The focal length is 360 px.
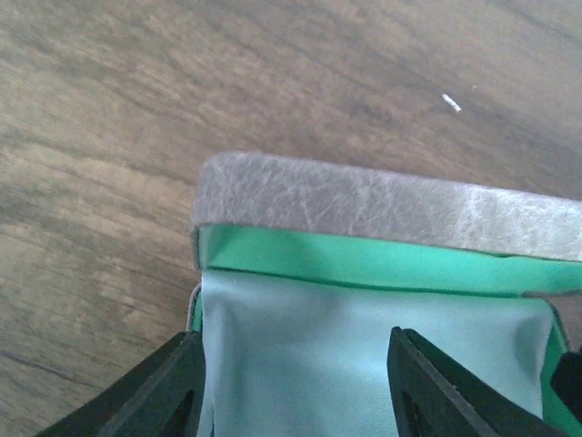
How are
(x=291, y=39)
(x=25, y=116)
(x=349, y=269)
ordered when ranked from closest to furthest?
(x=349, y=269)
(x=25, y=116)
(x=291, y=39)

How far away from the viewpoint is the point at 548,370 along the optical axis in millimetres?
146

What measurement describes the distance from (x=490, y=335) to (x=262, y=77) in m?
0.166

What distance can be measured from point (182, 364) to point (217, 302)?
4.2 cm

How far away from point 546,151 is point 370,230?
0.726 ft

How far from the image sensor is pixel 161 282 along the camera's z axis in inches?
5.45

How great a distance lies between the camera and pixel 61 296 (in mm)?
128

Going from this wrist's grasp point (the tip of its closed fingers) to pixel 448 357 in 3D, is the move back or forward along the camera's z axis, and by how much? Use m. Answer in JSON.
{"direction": "back", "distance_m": 0.022}

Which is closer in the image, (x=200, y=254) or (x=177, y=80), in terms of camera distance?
(x=200, y=254)

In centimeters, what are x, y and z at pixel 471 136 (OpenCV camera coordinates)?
(10.9, -5.3, 21.9)

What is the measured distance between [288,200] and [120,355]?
95 millimetres

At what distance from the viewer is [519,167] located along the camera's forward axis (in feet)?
0.717

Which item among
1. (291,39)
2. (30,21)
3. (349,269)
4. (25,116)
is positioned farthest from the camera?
(291,39)

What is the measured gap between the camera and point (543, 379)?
0.146 meters

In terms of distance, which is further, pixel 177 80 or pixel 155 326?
pixel 177 80

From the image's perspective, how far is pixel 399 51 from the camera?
23.6 cm

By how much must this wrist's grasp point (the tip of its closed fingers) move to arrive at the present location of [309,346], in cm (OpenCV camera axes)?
(0.5, 1.0, 3.2)

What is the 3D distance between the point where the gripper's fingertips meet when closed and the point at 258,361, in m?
0.033

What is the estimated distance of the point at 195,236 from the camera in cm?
7.8

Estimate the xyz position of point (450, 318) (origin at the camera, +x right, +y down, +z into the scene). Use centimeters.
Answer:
(6.0, 3.7, 13.7)

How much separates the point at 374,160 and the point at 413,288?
0.080 m

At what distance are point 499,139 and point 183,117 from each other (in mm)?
192

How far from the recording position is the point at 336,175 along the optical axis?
0.076 m

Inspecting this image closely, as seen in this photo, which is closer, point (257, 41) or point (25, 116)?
point (25, 116)

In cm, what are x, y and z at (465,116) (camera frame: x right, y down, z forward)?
(10.9, -6.7, 22.5)

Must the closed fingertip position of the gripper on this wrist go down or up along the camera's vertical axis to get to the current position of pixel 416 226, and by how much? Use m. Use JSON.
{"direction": "up", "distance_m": 0.034}

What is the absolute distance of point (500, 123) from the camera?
0.760ft
